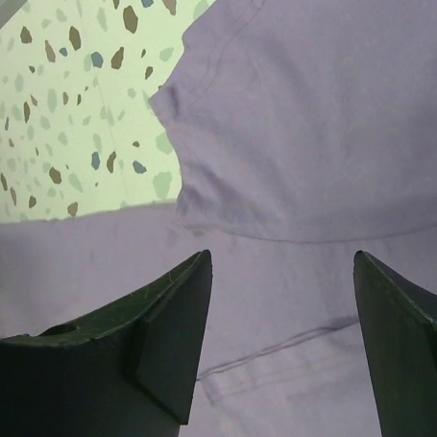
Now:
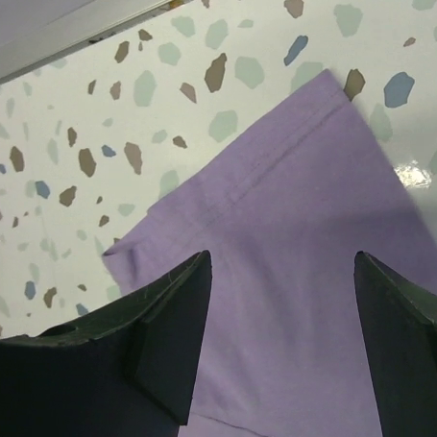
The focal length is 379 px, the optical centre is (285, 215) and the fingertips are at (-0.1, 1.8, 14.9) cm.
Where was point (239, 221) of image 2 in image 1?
[265, 24]
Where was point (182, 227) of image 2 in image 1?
[212, 43]
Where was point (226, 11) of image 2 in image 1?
out of view
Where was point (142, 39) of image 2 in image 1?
out of view
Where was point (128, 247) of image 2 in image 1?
[169, 86]
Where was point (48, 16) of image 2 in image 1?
out of view
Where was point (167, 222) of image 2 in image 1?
[200, 43]
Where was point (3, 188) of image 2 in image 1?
[67, 70]
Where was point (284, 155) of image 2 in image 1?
out of view
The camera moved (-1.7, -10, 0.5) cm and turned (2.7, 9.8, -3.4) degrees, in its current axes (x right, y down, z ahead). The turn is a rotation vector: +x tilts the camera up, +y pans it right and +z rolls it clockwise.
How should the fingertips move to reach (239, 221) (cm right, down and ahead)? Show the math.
In image 1: (265, 24)
Lens distortion: small
Without the rotation = (265, 24) rotated by (-2.7, -9.8, 3.4) degrees = (211, 39)
Disparity in y = 39 - 221 = -182 px
Pixels from centre = 39 - 215 = -176 px
Depth = (focal length * move down - pixels from centre * move ahead) / disparity = (379 * (-10) - (-176) * 0.5) / (-182) = (-3790 - (-88)) / (-182) = -3702 / (-182) = 20.3 cm
Right of the camera = (x - centre x) * depth / focal length = (239 - 285) * 20.3 / 379 = -2.5 cm
Down from the camera = (y - centre y) * depth / focal length = (221 - 215) * 20.3 / 379 = 0.3 cm
From the fingertips = (right, down, depth) - fingertips = (-2.5, 0.3, 20.3) - (-0.1, 1.8, 14.9) = (-2.4, -1.5, 5.4) cm
Is that point where the fingertips would close? no
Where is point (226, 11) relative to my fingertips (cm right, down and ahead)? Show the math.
In image 1: out of view, so can't triangulate
Depth by eye ≈ 19.5 cm
Right of the camera = (x - centre x) * depth / focal length = (226 - 285) * 19.5 / 379 = -3.0 cm
Down from the camera = (y - centre y) * depth / focal length = (11 - 215) * 19.5 / 379 = -10.5 cm
From the fingertips = (right, down, depth) - fingertips = (-3.0, -10.5, 19.5) - (-0.1, 1.8, 14.9) = (-2.9, -12.3, 4.6) cm
Is that point where the fingertips would close? no
